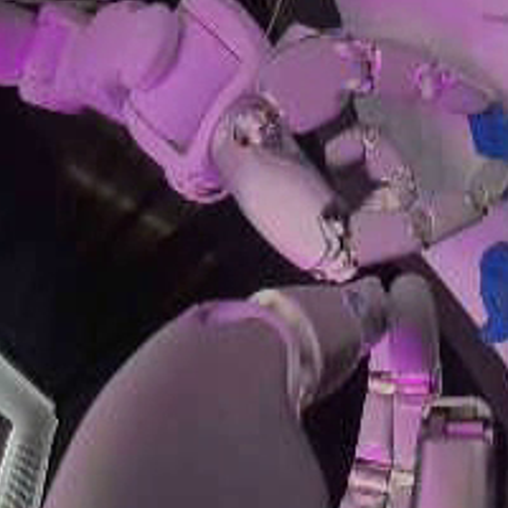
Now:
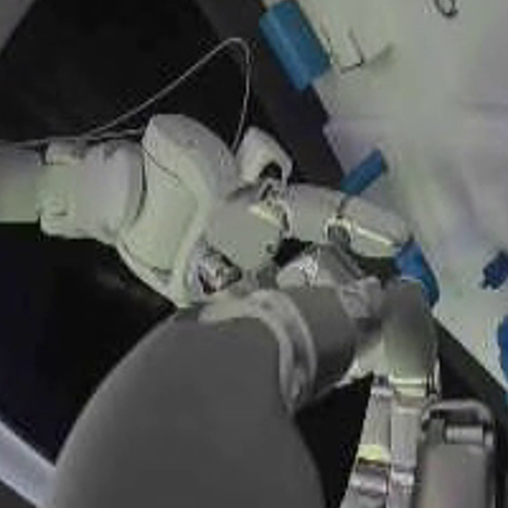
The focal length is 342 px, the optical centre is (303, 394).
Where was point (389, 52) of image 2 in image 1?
out of view
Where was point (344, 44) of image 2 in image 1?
out of view
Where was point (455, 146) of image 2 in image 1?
[471, 56]
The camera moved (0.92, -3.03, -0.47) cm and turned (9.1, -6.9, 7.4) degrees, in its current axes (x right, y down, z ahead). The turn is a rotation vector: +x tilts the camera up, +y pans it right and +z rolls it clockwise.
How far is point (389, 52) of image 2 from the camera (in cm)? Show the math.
Match in image 1: out of view, so can't triangulate
Depth ≈ 15.6 cm
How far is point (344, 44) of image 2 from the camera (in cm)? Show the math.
Match in image 1: out of view, so can't triangulate
Depth ≈ 15.9 cm
